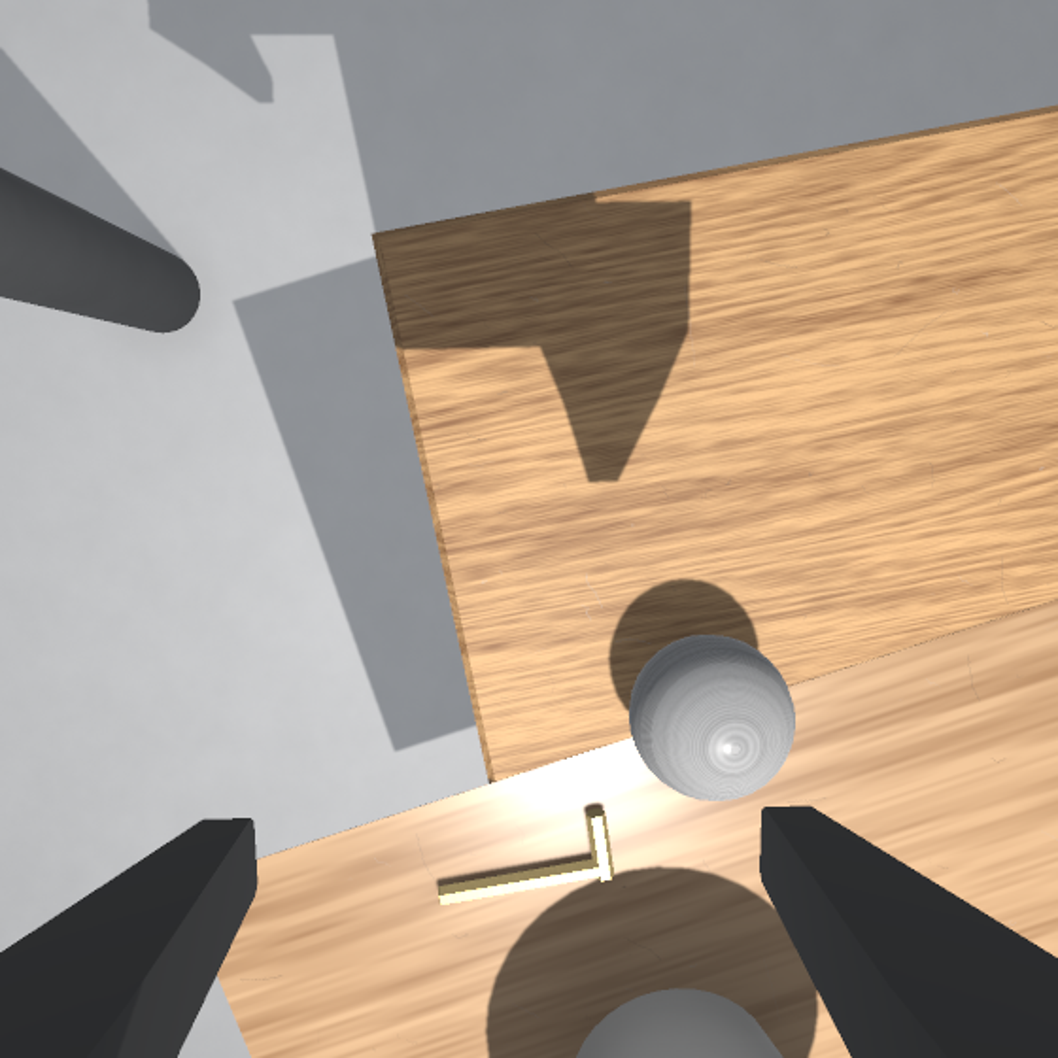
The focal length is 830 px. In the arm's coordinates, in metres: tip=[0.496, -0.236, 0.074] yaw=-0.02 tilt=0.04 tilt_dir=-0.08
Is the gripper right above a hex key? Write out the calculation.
Hex key: at (543, 875)
Where the gripper would land: (493, 642)
Gap right in the image ≈ 0.012 m
Gap up in the image ≈ -0.064 m
Image right, in the arm's axes = (cos(yaw), sin(yaw)) = (cos(-0.02), sin(-0.02)) = (1.000, -0.020)
Image up, in the arm's axes = (-sin(yaw), cos(yaw)) = (0.020, 1.000)
Move = gap right · image right + gap up · image up = 0.012 · (1.000, -0.020) + (-0.064) · (0.020, 1.000) = (0.011, -0.064) m
Goal = tip + move = (0.496, -0.236) + (0.011, -0.064) = (0.507, -0.300) m
Distance to move = √(0.011² + (-0.064)²) = 0.065 m
Lined up (within 0.02 m)? 0.065 ≥ 0.02, so no
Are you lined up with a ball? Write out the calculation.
Ball: at (711, 716)
Where the gripper would land: (493, 642)
Gap right in the image ≈ 0.047 m
Gap up in the image ≈ -0.007 m
Image right, in the arm's axes = (cos(yaw), sin(yaw)) = (cos(-0.02), sin(-0.02)) = (1.000, -0.020)
Image up, in the arm's axes = (-sin(yaw), cos(yaw)) = (0.020, 1.000)
Move = gap right · image right + gap up · image up = 0.047 · (1.000, -0.020) + (-0.007) · (0.020, 1.000) = (0.047, -0.008) m
Goal = tip + move = (0.496, -0.236) + (0.047, -0.008) = (0.543, -0.244) m
Distance to move = √(0.047² + (-0.008)²) = 0.048 m
Lined up (within 0.02 m)? 0.048 ≥ 0.02, so no
